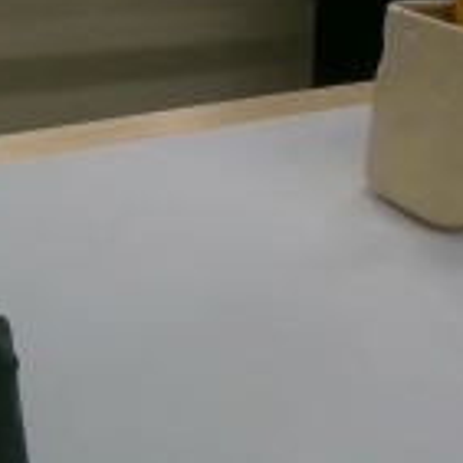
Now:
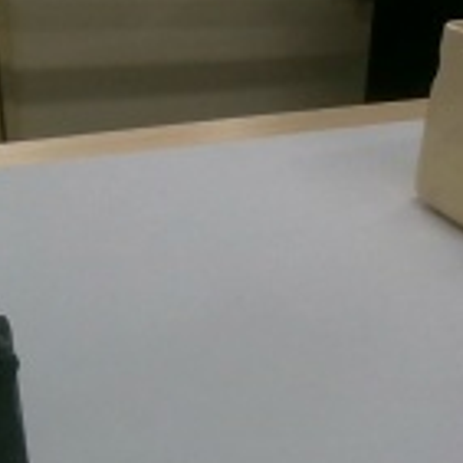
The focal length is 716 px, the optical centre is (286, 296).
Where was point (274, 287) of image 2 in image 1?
[217, 293]
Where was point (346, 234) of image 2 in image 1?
[293, 231]
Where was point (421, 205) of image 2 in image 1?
[372, 195]
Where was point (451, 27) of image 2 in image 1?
[393, 8]
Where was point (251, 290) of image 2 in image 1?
[193, 298]
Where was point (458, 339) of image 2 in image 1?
[414, 340]
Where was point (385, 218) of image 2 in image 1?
[334, 211]
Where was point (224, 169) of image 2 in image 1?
[163, 165]
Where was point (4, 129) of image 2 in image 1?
out of view
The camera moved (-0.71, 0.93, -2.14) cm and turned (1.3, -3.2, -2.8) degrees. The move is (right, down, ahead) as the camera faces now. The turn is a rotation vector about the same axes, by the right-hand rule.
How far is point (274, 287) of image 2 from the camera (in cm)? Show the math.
Match in image 1: (217, 293)
Lens distortion: small
Corrected for the turn = (217, 293) rotated by (-1.3, 3.2, 2.8) degrees = (257, 307)
Parallax in y = 307 − 287 = 20 px
Pixels from centre = 307 − 296 = 11 px
Depth = (focal length × move down − pixels from centre × move ahead) / parallax = (716 × 0.93 − 11 × (-2.14)) / 20 = (665.88 − (-23.54)) / 20 = 689.42 / 20 = 34.5 cm
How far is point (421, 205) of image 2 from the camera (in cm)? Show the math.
Match in image 1: (372, 195)
Lens distortion: small
Corrected for the turn = (372, 195) rotated by (-1.3, 3.2, 2.8) degrees = (417, 216)
Parallax in y = 216 − 205 = 11 px
Pixels from centre = 216 − 296 = -80 px
Depth = (focal length × move down − pixels from centre × move ahead) / parallax = (716 × 0.93 − (-80) × (-2.14)) / 11 = (665.88 − 171.2) / 11 = 494.68 / 11 = 45.0 cm
